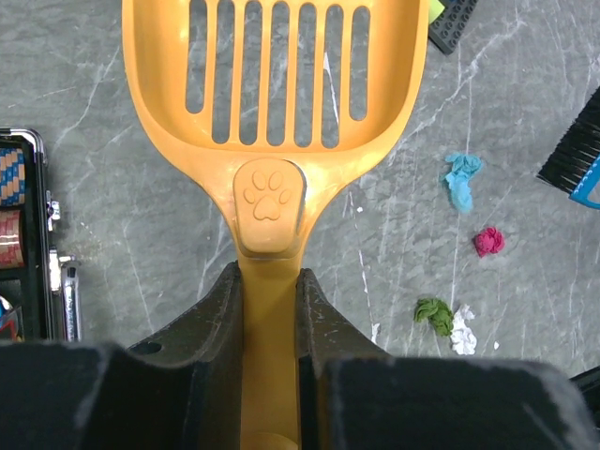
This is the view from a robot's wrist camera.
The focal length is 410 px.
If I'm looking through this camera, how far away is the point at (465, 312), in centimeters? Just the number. 47.5
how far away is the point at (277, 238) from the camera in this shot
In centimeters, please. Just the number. 11.6
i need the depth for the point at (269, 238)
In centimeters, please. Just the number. 11.6
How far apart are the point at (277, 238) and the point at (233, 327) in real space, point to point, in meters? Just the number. 0.033
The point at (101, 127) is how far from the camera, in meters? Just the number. 0.334
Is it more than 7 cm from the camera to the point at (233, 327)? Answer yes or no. yes
